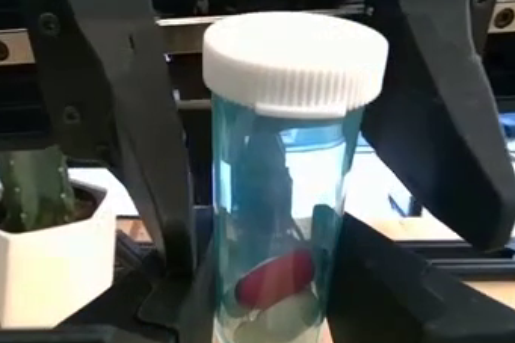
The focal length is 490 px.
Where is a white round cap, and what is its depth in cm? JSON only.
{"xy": [293, 61], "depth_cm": 6.9}
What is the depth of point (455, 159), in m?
0.091
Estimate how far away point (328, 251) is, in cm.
8.7
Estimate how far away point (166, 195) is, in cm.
8.3
